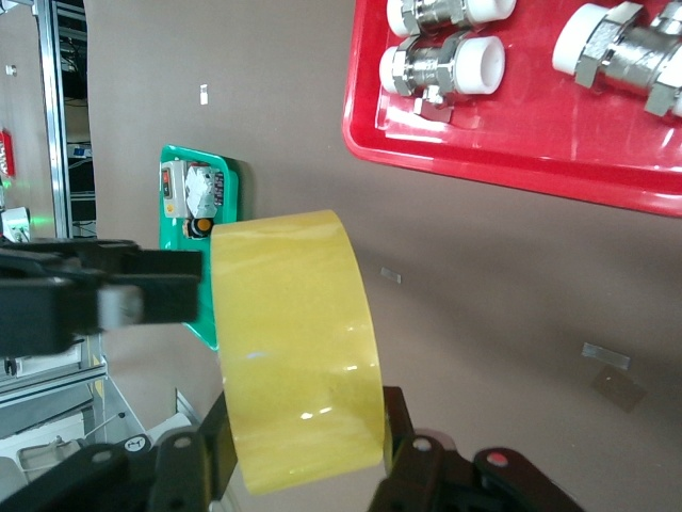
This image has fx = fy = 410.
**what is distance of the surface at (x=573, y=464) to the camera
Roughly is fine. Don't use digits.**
Thirty-three centimetres.

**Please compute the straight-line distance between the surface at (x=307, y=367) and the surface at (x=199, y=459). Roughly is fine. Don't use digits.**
Four centimetres.

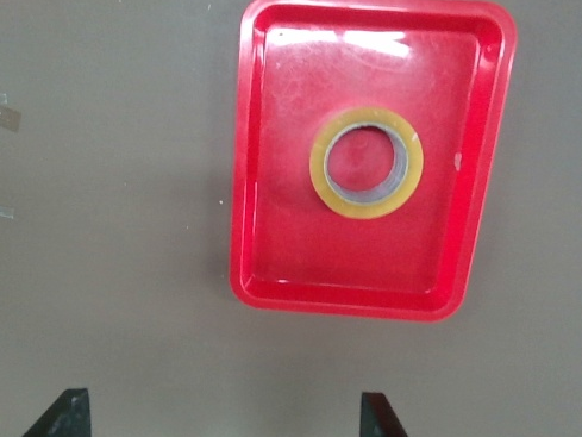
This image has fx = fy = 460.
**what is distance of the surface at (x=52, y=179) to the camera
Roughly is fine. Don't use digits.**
Fifty-two centimetres.

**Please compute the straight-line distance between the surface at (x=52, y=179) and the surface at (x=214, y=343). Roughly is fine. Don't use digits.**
Twenty-eight centimetres.

